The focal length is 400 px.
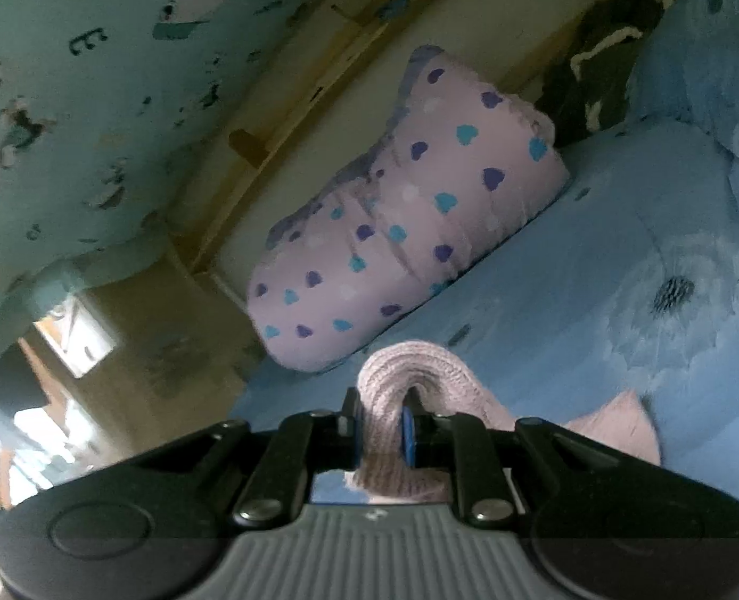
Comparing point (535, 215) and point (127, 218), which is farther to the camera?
point (127, 218)

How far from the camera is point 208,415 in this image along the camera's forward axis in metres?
1.40

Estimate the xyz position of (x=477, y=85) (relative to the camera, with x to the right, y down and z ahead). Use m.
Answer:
(0.208, -0.418, 0.669)

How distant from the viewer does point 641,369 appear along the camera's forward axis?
0.26 meters

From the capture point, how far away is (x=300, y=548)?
0.05 meters

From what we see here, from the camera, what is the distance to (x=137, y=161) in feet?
3.15

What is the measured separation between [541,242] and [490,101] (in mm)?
283

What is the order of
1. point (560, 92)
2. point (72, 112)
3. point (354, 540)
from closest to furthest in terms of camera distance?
point (354, 540) < point (72, 112) < point (560, 92)

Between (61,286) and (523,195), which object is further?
(61,286)

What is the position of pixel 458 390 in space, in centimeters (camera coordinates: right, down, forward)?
(3.1, 3.2, 13.4)

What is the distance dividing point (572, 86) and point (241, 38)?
34.38 inches

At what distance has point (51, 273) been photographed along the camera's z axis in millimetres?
1061

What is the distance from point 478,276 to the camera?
2.497 ft

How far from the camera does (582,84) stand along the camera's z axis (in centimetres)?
79.6

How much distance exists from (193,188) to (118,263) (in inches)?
17.32

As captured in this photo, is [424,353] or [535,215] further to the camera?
[535,215]

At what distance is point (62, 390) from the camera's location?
3.362ft

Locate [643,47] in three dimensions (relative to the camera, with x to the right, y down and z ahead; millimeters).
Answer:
(582, -544, 559)

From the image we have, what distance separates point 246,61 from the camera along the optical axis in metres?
0.97

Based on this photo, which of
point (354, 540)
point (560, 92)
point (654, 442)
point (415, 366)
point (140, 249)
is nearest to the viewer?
point (354, 540)

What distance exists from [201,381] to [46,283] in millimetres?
727

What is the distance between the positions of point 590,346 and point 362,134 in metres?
1.15

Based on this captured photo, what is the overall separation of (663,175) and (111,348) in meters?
1.60
